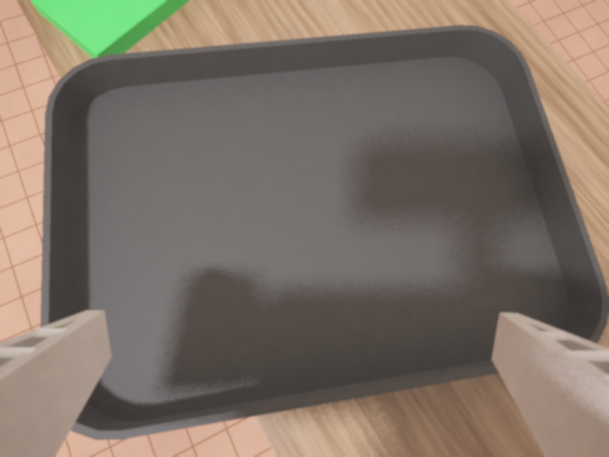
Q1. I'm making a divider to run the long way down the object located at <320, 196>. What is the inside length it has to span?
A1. approx. 19.9 centimetres

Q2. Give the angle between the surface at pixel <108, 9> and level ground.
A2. approx. 0 deg

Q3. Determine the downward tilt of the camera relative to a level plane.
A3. approx. 73 deg

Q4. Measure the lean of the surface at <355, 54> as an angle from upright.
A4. approx. 0 deg

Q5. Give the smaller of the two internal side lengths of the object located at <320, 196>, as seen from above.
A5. approx. 14.2 centimetres

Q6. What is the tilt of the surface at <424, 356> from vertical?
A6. approx. 90 deg

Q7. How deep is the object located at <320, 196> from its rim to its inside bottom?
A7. approx. 1.8 centimetres

